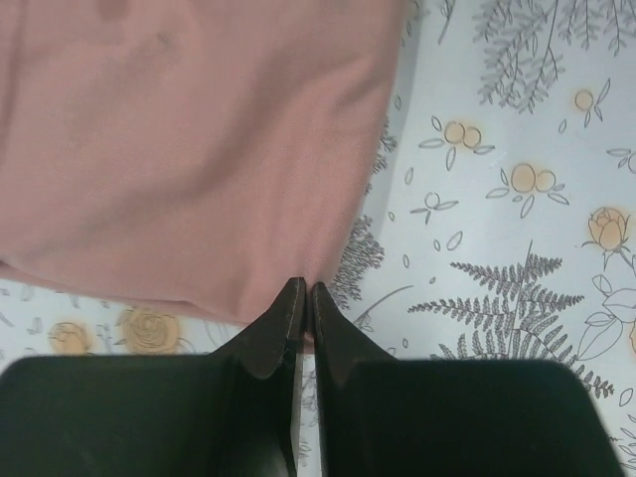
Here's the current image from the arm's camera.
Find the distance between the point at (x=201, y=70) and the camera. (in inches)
It's 6.5 in away.
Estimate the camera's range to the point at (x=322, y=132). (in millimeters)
I'd estimate 162 mm.
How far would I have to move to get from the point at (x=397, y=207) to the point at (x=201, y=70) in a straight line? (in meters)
Estimated: 0.103 m.
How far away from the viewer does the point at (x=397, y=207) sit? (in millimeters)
Depth: 174 mm.
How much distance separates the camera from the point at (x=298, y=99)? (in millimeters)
165 mm, roughly.
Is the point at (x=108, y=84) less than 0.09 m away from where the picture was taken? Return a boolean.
false
